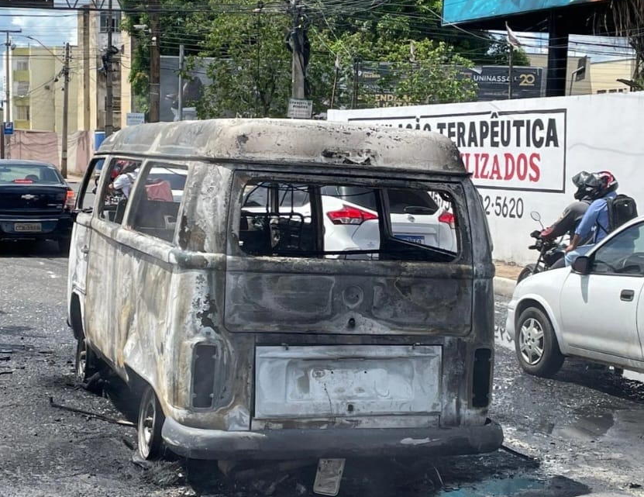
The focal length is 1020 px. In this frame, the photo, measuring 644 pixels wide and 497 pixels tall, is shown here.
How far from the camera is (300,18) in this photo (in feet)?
84.4

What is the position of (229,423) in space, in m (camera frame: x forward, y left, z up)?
(5.01, 0.46, -0.86)

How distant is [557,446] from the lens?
6.56 m

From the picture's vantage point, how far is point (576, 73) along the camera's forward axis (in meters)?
21.9

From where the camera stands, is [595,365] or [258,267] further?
[595,365]

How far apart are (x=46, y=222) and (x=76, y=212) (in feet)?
27.6

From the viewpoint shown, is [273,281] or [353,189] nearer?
[273,281]

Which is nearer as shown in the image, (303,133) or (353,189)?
(303,133)

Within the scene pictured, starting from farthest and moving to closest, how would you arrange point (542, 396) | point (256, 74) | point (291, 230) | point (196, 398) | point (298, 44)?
point (256, 74) > point (298, 44) > point (542, 396) > point (291, 230) > point (196, 398)

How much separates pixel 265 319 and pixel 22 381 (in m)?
3.55

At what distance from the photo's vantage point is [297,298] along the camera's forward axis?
16.7 feet

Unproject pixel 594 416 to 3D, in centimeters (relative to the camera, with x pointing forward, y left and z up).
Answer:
(740, -197, -121)

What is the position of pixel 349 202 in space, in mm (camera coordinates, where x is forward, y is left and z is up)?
(6261, -171, 280)

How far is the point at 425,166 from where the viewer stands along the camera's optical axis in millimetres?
5372

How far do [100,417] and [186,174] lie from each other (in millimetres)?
2240

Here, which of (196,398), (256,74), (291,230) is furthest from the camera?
(256,74)

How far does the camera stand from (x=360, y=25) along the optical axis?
45.3 meters

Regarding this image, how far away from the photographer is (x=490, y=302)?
547cm

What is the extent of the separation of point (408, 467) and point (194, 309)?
1.67m

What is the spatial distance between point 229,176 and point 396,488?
192cm

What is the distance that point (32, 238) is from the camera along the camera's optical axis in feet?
52.6

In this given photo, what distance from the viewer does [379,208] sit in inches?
251

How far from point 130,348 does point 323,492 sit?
1.41 m
